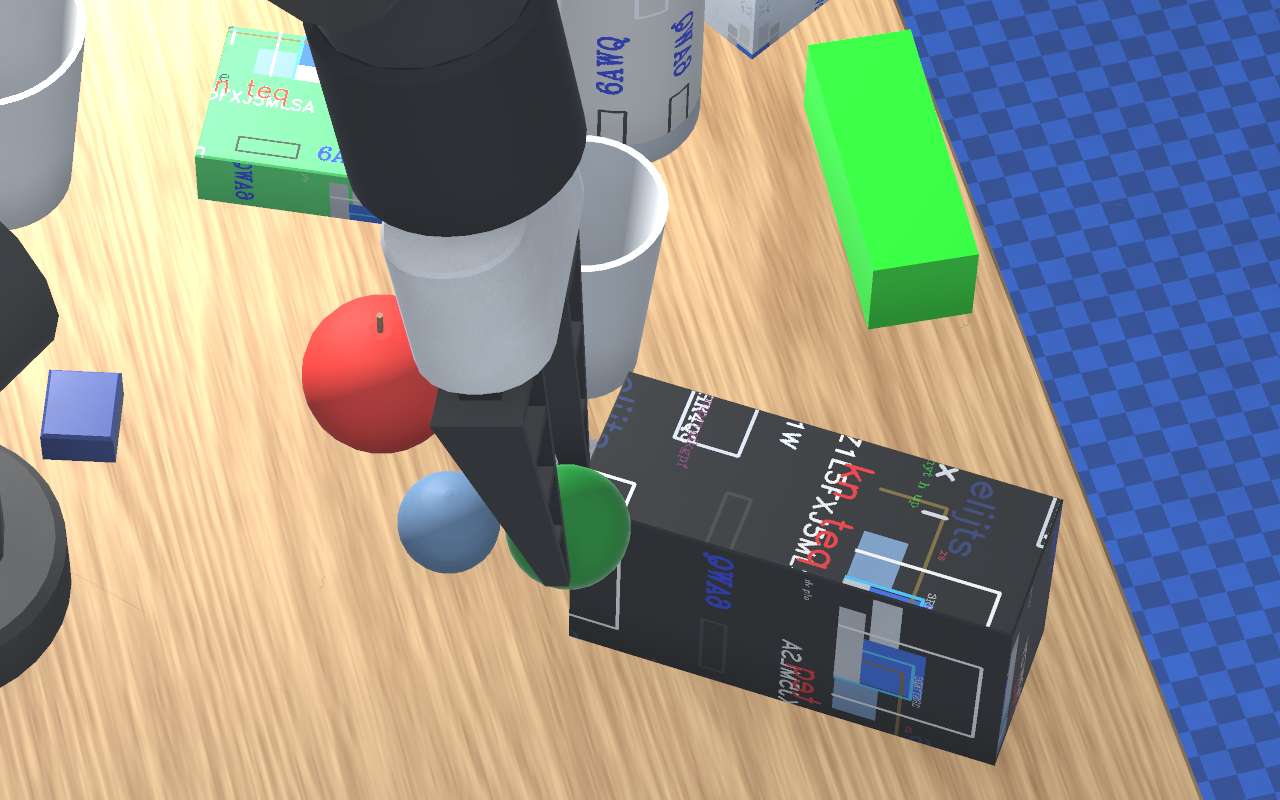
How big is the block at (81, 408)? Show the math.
Real size: about 3.6 cm
Edges: (79, 460), (84, 371)
Size in the image = sqrt((84 - 79)^2 + (460 - 371)^2) = 89 px
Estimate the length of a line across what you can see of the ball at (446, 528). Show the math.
Real size: about 3.9 cm
Edges: (414, 484), (473, 565)
Size in the image = sqrt((473 - 414)^2 + (565 - 484)^2) = 100 px
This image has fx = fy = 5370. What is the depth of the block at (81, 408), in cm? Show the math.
Distance from the camera = focal length * real size / size in the image = 5370 * 3.6 / 89 = 217.2 cm
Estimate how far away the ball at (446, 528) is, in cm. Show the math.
Distance from the camera = focal length * real size / size in the image = 5370 * 3.9 / 100 = 209.4 cm
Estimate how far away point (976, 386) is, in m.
2.147
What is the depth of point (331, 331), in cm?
209.1
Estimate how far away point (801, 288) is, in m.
2.173
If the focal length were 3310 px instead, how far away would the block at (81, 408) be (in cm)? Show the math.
Distance from the camera = focal length * real size / size in the image = 3310 * 3.6 / 89 = 133.9 cm
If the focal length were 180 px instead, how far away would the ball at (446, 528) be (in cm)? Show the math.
Distance from the camera = focal length * real size / size in the image = 180 * 3.9 / 100 = 7.0 cm
